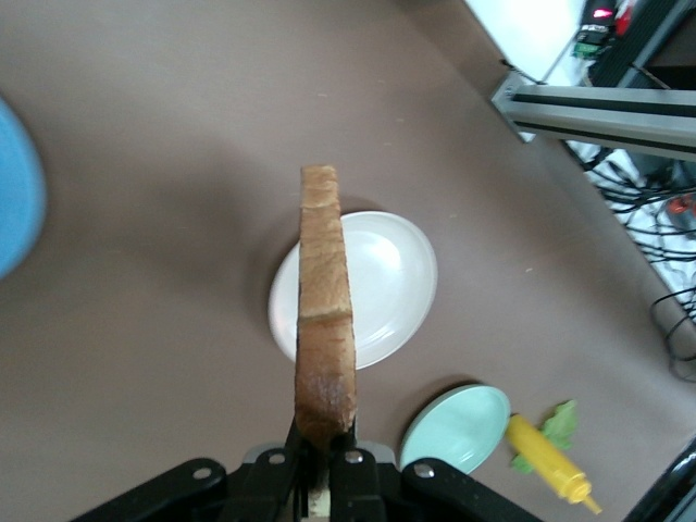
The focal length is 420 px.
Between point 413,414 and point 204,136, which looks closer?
point 204,136

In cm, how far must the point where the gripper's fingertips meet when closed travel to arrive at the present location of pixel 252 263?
29.7

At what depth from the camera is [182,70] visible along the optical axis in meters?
0.34

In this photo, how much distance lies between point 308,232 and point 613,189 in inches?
24.27

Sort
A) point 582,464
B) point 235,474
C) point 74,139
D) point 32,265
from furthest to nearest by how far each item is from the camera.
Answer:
point 582,464, point 32,265, point 74,139, point 235,474

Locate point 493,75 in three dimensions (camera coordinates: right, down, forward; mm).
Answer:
(158, -212, 467)

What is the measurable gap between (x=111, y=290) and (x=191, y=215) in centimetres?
10.2

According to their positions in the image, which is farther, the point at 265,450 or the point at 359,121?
the point at 359,121

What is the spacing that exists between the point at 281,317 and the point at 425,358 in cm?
24.6

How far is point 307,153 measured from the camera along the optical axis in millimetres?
417

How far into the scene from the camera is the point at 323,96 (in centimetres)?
40.1

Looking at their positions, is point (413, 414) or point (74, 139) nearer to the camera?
point (74, 139)

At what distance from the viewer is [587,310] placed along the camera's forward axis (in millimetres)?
731

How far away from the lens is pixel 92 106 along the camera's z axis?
1.081 ft

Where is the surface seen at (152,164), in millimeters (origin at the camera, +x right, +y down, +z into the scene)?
(-172, -88, 364)

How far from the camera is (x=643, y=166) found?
626 mm

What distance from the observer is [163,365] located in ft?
1.45

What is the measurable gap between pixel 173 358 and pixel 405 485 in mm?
395

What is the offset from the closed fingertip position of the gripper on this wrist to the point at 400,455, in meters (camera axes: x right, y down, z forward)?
(0.087, 0.235, 0.494)

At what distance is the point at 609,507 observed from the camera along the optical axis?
1.16 meters

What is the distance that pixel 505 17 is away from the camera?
44.0 cm

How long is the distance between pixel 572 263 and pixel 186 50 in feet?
1.98

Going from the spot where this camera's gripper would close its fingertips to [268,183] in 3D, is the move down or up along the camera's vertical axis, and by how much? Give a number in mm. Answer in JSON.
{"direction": "up", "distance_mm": 143}

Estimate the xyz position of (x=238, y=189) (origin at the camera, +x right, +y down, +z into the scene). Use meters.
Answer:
(-0.108, -0.073, 0.403)

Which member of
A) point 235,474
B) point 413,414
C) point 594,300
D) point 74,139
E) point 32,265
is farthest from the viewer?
point 594,300

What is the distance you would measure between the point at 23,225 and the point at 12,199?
2.1cm

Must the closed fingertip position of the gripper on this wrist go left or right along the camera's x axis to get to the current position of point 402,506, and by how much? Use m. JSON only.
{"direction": "right", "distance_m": 0.023}
